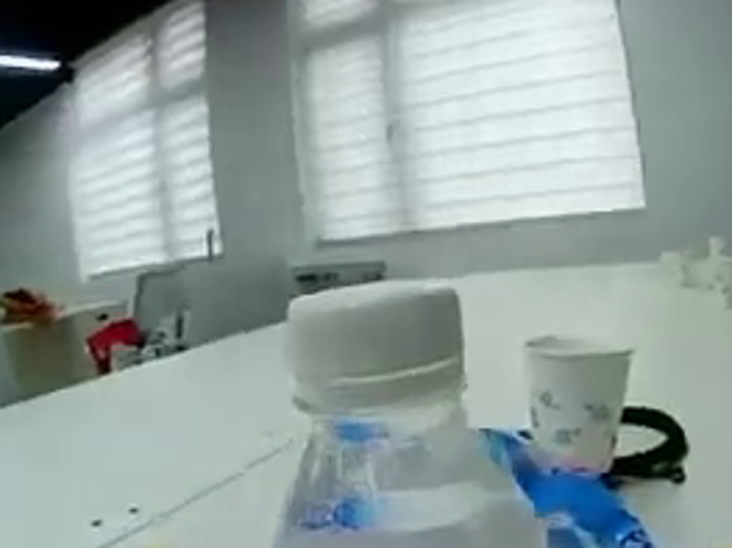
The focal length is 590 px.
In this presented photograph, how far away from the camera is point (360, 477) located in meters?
0.09

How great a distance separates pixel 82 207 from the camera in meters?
4.24

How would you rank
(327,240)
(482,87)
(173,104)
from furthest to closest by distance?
(173,104) → (327,240) → (482,87)

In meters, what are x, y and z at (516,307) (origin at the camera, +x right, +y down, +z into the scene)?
(0.303, 0.068, 1.168)

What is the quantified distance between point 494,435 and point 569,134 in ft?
7.78

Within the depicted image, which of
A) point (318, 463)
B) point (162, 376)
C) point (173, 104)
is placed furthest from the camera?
point (173, 104)

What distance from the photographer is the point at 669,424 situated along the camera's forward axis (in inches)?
16.53

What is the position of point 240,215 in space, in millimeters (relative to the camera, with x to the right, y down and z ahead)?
(-737, -337, 3391)

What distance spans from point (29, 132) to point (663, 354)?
5.42 m

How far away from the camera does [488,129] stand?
261.5cm

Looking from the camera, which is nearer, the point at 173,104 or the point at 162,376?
the point at 162,376

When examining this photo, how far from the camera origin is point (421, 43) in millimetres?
2721

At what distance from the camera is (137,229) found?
389.4cm

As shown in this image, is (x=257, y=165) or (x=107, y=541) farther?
(x=257, y=165)

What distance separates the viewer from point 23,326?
276.8cm

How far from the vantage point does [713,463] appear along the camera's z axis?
1.156 ft

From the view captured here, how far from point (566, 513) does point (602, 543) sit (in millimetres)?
32

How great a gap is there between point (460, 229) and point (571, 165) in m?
0.61

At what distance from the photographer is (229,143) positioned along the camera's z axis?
337.6 centimetres

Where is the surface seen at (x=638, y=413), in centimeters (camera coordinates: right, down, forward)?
(23.1, 12.1, 45.8)

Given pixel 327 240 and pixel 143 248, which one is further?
pixel 143 248

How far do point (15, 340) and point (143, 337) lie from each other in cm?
76.1

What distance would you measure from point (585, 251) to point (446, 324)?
8.281 feet
